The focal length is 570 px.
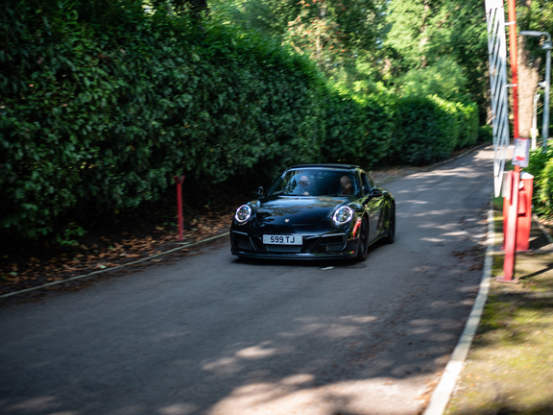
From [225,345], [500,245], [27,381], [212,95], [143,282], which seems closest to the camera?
[27,381]

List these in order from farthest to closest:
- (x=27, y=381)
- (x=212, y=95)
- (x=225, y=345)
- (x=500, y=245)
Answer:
(x=212, y=95), (x=500, y=245), (x=225, y=345), (x=27, y=381)

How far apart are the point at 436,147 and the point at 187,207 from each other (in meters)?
23.0

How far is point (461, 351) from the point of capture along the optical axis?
5127 millimetres

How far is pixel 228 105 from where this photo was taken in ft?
45.3

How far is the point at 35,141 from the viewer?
8.24 m

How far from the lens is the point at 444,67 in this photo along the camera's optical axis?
4508 centimetres

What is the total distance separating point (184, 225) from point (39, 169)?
525 centimetres

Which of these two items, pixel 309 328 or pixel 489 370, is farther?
pixel 309 328

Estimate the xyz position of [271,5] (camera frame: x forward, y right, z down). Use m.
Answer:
(40.94, -0.38, -14.53)

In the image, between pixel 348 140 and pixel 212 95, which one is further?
pixel 348 140

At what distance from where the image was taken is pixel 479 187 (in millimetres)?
22036

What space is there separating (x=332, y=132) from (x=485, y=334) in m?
19.0

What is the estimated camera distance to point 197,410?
4045 millimetres

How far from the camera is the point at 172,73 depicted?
11.5 m

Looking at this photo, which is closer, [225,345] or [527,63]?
[225,345]

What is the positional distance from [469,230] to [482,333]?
7569 millimetres

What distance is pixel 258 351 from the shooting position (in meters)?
5.31

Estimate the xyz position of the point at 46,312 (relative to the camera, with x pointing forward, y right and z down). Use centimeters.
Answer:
(669, -270, 123)

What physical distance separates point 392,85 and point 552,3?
35065mm

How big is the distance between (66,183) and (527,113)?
75.0 ft

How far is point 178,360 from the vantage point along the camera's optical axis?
16.6 ft

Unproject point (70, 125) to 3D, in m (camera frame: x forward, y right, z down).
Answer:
(8.79, -3.18, -1.27)
